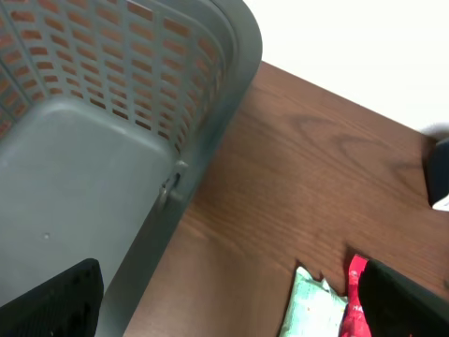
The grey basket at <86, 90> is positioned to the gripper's left.
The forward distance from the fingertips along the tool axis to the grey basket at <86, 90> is 36 cm.
